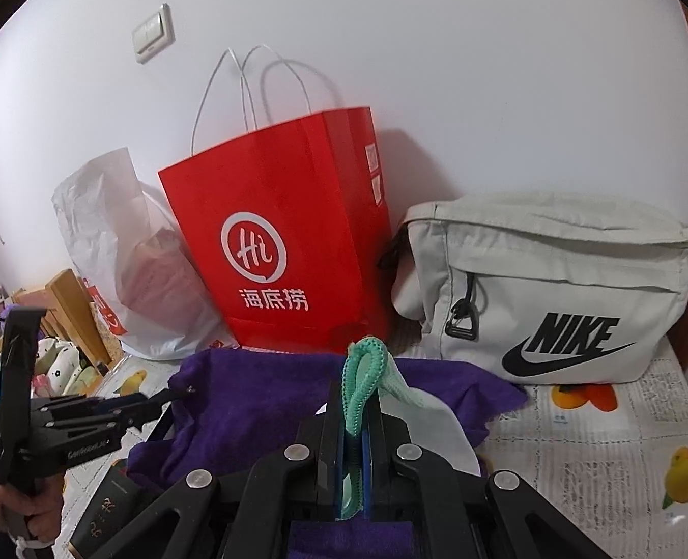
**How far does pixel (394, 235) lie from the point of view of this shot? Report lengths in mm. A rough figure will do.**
387 mm

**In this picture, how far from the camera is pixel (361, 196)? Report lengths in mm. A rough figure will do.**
297 mm

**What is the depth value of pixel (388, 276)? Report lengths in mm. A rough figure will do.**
367 mm

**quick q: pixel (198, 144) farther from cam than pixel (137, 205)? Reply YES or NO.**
YES

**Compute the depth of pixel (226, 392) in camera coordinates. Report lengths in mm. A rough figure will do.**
354 mm

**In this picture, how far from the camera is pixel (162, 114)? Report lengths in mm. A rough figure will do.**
398 mm

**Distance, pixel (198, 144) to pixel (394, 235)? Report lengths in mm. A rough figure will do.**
326 mm

